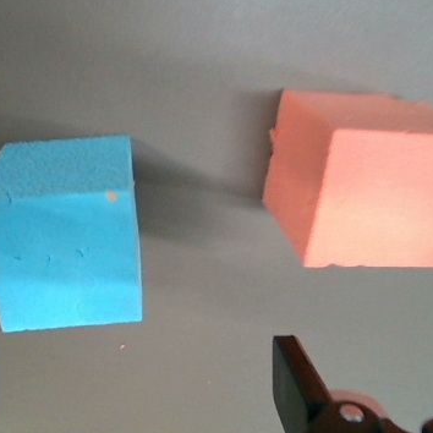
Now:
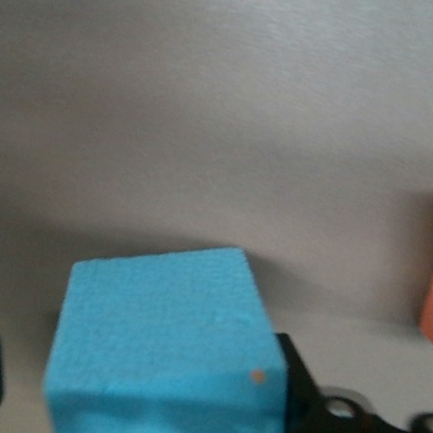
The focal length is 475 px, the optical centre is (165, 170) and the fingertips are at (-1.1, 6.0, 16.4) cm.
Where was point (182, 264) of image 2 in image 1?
[83, 144]
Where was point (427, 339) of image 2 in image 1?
[263, 205]
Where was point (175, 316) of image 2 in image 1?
[67, 168]
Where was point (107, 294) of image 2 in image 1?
[23, 159]
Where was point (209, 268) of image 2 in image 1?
[101, 145]
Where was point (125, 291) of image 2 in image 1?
[37, 157]
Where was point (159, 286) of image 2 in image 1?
[62, 155]
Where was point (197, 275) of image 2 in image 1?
[91, 149]
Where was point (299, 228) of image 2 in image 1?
[169, 120]
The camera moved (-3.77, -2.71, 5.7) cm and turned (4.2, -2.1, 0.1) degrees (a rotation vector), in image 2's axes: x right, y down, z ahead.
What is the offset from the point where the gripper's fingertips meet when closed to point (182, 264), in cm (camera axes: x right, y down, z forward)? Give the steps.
Match in image 1: (83, 144)
Lens distortion: small
Without the rotation = (83, 144) rotated by (-4.2, 2.1, -0.1) degrees = (101, 179)
Disparity in y = 179 - 264 = -85 px
Pixels from centre = 179 - 170 = 9 px
Depth = (focal length * move down - pixels from centre * move ahead) / disparity = (475 * (-2.71) - 9 * 5.7) / (-85) = (-1287.25 - 51.3) / (-85) = -1338.55 / (-85) = 15.7 cm
Right of the camera = (x - centre x) * depth / focal length = (182 - 165) * 15.7 / 475 = 0.6 cm
Down from the camera = (y - centre y) * depth / focal length = (264 - 170) * 15.7 / 475 = 3.1 cm
From the fingertips = (right, down, depth) - fingertips = (0.6, 3.1, 15.7) - (-1.1, 6.0, 16.4) = (1.7, -2.9, -0.7) cm
Is that point where the fingertips would close? no
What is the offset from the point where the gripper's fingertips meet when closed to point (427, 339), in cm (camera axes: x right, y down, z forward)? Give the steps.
Match in image 1: (263, 205)
Lens distortion: small
Without the rotation = (263, 205) rotated by (-4.2, 2.1, -0.1) degrees = (282, 241)
Disparity in x = 282 - 427 = -145 px
Pixels from centre = 282 - 165 = 117 px
Depth = (focal length * move right - pixels from centre * move ahead) / disparity = (475 * (-3.77) - 117 * 5.7) / (-145) = (-1790.75 - 666.9) / (-145) = -2457.65 / (-145) = 16.9 cm
Right of the camera = (x - centre x) * depth / focal length = (427 - 165) * 16.9 / 475 = 9.3 cm
Down from the camera = (y - centre y) * depth / focal length = (339 - 170) * 16.9 / 475 = 6.0 cm
From the fingertips = (right, down, depth) - fingertips = (9.3, 6.0, 16.9) - (-1.1, 6.0, 16.4) = (10.4, 0.0, 0.5) cm
Is that point where the fingertips would close? no
